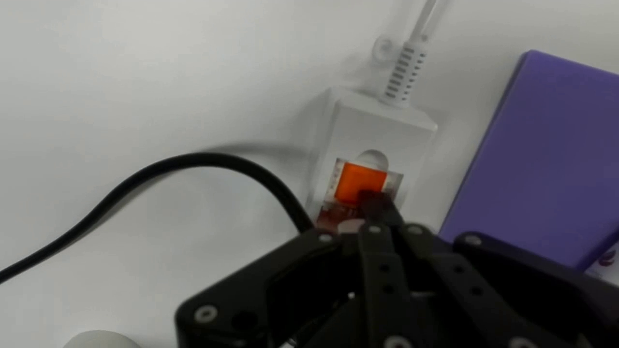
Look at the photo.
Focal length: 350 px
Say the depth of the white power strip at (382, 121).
16.0 cm.
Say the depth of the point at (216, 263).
23.5 cm.
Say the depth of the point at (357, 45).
18.3 cm.
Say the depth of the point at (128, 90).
19.0 cm.
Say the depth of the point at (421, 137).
16.3 cm.
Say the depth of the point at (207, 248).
23.1 cm.
